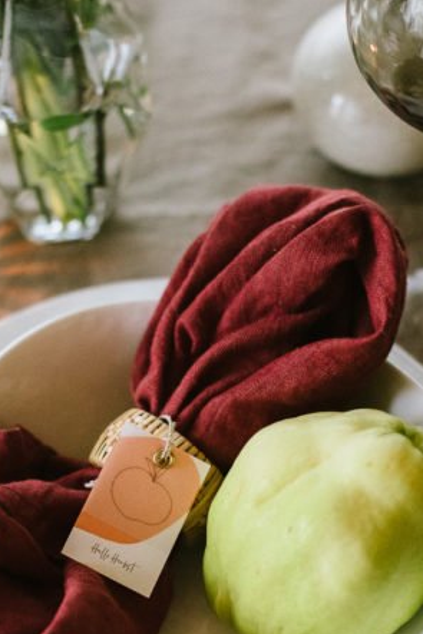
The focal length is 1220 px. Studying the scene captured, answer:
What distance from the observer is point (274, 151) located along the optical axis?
0.80 metres

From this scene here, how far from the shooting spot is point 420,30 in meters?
0.57

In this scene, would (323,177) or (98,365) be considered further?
(323,177)

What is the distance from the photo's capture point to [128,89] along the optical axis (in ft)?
2.31

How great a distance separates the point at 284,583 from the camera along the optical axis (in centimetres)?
48

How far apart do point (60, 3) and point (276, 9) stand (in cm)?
28

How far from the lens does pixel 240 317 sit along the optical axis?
0.57 meters

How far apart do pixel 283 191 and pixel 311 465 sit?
0.15m

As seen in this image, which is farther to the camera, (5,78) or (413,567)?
(5,78)

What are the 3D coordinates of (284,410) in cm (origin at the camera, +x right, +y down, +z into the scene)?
(3, 4, 54)

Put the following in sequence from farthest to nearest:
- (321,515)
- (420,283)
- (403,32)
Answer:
1. (420,283)
2. (403,32)
3. (321,515)

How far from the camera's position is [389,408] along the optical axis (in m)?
0.56

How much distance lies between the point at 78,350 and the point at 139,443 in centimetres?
7

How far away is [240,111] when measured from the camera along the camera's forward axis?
32.3 inches

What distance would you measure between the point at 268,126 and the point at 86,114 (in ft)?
0.60

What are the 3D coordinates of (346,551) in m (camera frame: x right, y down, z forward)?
(0.05, 0.09, 0.46)

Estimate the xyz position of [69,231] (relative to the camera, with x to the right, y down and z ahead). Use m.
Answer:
(-0.09, -0.05, 0.75)

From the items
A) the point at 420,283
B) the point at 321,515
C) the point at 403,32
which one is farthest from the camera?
the point at 420,283

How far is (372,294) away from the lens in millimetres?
541

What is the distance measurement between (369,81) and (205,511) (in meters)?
0.22

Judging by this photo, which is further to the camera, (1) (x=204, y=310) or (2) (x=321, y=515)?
(1) (x=204, y=310)

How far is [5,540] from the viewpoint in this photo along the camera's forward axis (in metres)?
0.49

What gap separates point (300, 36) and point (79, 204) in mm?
225
